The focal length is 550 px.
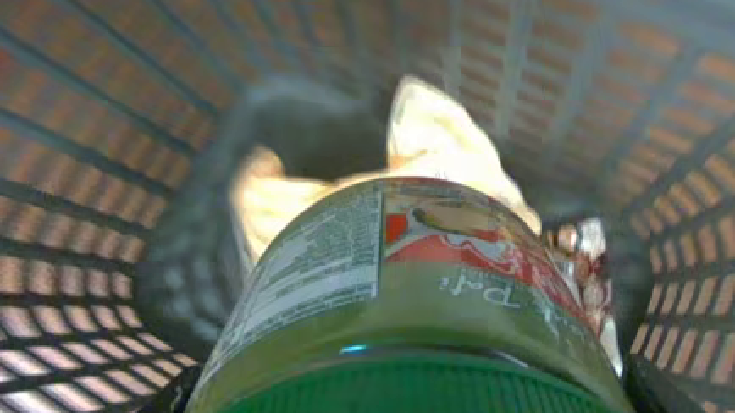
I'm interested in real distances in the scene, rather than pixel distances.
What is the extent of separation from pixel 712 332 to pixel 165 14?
381mm

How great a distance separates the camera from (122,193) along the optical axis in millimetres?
411

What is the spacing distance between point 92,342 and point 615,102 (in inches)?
13.70

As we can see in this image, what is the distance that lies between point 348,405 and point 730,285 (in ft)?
0.936

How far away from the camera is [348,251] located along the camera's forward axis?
0.281ft

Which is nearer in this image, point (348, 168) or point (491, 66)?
point (491, 66)

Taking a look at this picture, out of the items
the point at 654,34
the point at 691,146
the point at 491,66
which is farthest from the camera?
the point at 491,66

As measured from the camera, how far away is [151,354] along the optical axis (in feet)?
1.322

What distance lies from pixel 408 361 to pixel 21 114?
0.329 m

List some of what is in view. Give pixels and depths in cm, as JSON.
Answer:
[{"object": "green-capped bottle", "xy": [398, 290], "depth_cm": 7.4}]

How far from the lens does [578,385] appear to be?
66 mm

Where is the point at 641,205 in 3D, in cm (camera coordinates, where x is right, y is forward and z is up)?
(18.5, 35.2, 0.0)

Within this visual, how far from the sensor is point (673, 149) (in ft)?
0.908

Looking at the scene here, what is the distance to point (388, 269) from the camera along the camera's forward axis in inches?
3.09

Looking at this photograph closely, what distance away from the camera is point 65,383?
0.326 m

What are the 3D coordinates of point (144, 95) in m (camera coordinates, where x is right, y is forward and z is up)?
(-0.149, 0.388, 0.076)

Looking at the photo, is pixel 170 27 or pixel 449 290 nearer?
pixel 449 290

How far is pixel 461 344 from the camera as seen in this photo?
2.58 inches
